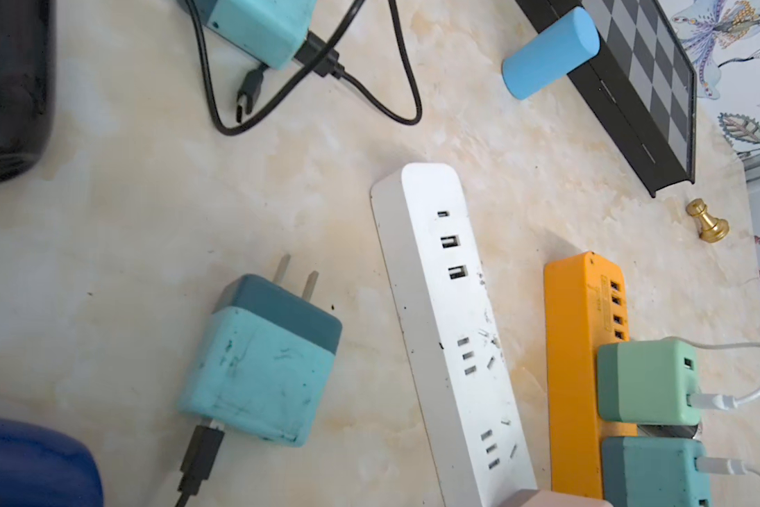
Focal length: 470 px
**Question:** Sliding the orange power strip at column 582, row 281 straight sideways in the image until it meets the white power strip at column 461, row 376, which direction would it travel: left or right?
**Answer:** Left

**Question:** Splitting the image down the middle and listing items per half, on which half's list, left or right, does the orange power strip at column 582, row 281 appear?
**Answer:** Right

**Question:** Reading across the image the way English is read, which one comes later, the white power strip at column 461, row 376 or the teal charger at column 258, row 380?
**Answer:** The white power strip

**Question:** If this image loads line by line from the top down, which of the teal charger or the orange power strip at column 582, row 281 appears on screen first?
**Answer:** The orange power strip

